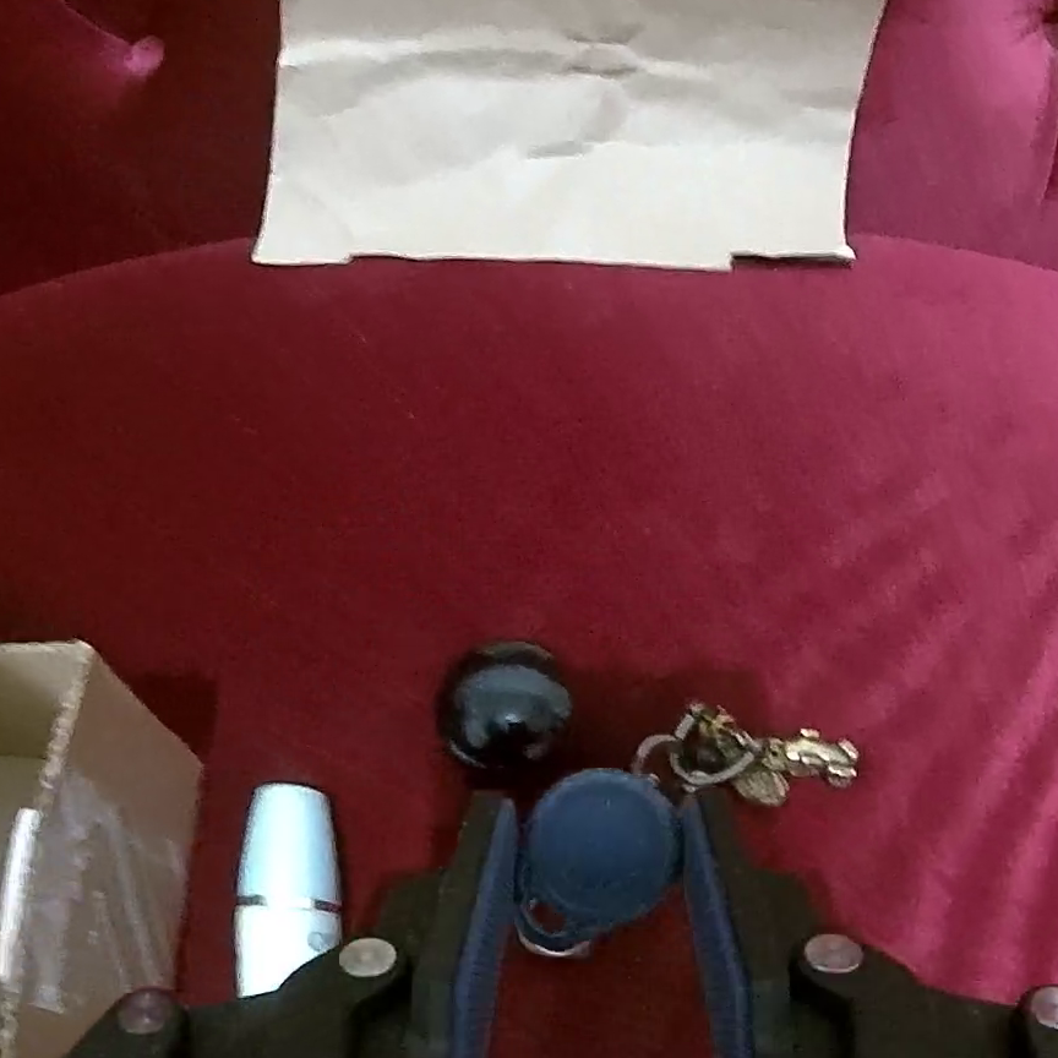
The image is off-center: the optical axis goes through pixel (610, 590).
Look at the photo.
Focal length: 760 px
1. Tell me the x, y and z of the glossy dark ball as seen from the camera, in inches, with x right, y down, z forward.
[-0.9, 0.8, 6.8]
